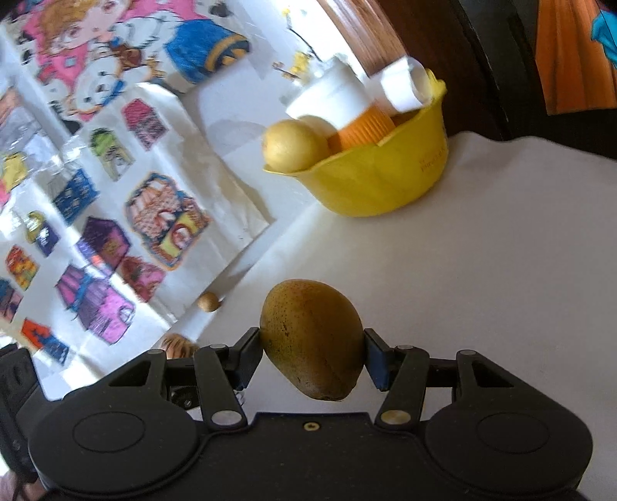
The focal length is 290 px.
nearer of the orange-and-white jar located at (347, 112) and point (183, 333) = the orange-and-white jar located at (347, 112)
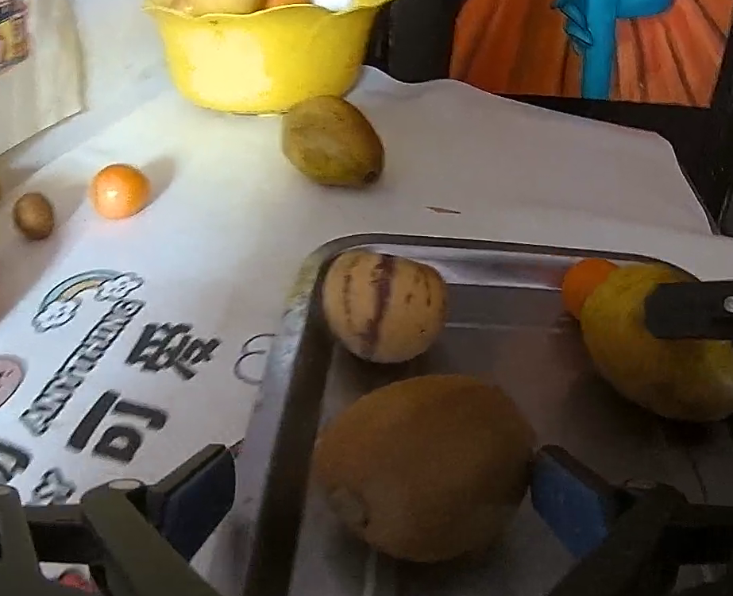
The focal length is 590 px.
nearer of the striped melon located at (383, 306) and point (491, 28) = the striped melon located at (383, 306)
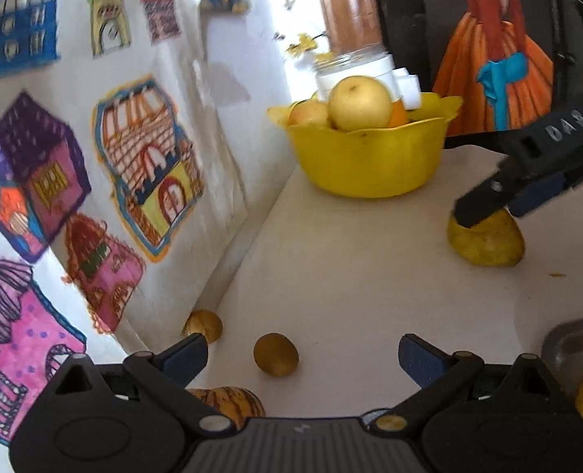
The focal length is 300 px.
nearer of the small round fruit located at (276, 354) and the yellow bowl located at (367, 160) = the small round fruit
